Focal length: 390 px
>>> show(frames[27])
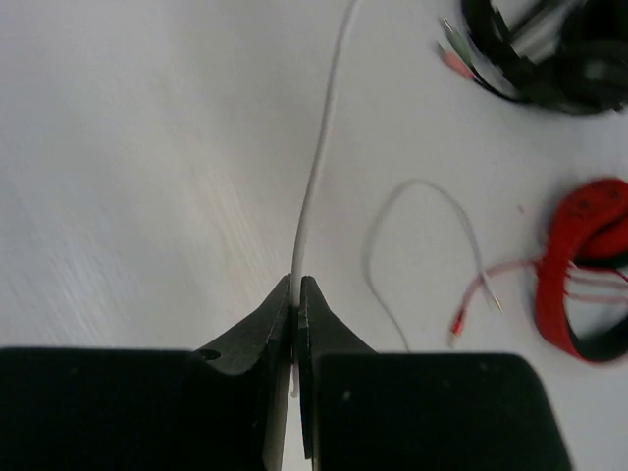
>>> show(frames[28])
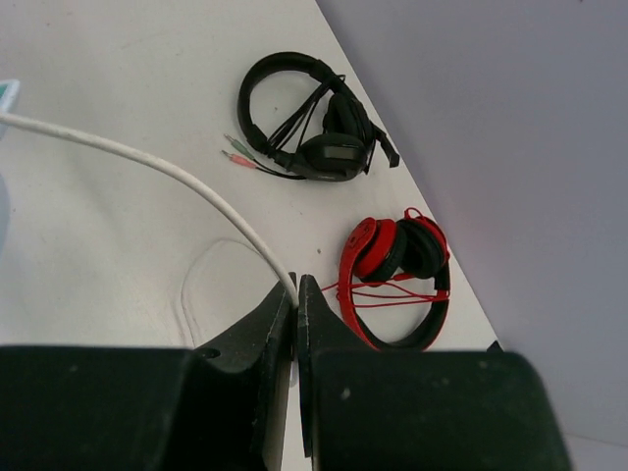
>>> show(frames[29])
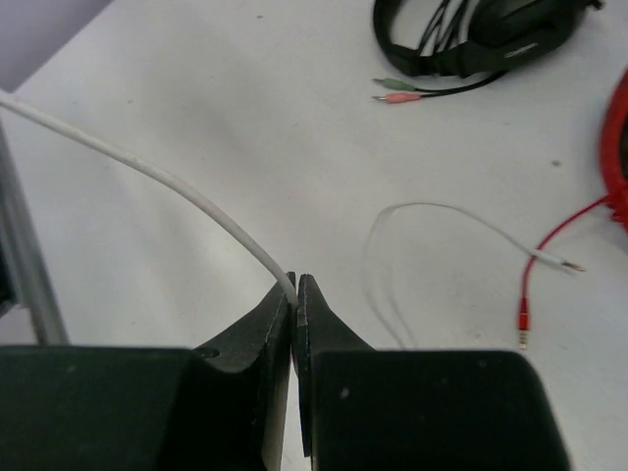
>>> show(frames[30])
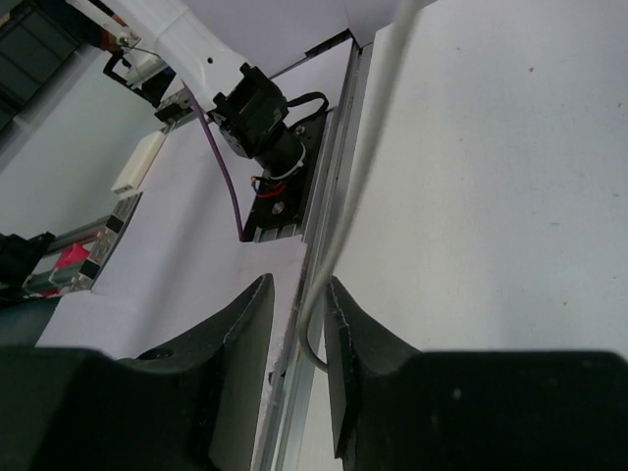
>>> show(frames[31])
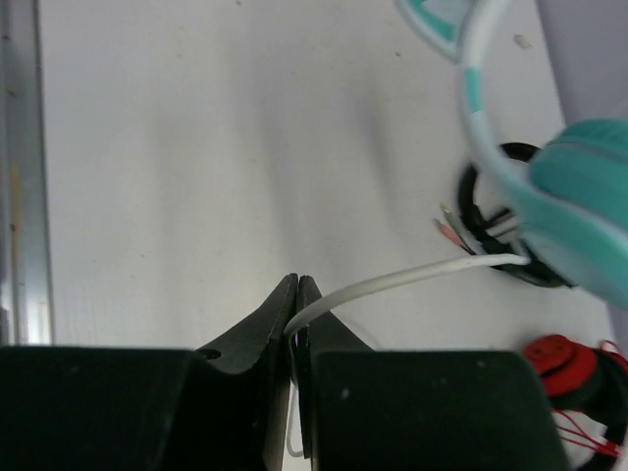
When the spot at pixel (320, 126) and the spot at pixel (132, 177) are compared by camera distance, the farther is the spot at pixel (320, 126).
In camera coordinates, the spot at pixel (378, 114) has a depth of 49.7 cm.
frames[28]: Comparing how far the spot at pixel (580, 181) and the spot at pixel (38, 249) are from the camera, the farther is the spot at pixel (580, 181).
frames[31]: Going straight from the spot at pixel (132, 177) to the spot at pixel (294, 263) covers 19.2 cm.
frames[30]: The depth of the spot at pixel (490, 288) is 29.8 cm.
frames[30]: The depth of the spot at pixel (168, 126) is 103.5 cm.
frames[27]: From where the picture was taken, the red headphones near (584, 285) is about 43.7 cm away.
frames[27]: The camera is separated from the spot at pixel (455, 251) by 36.7 cm.
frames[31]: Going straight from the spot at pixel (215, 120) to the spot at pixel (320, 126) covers 12.5 cm.
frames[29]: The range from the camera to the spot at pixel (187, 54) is 54.1 cm.
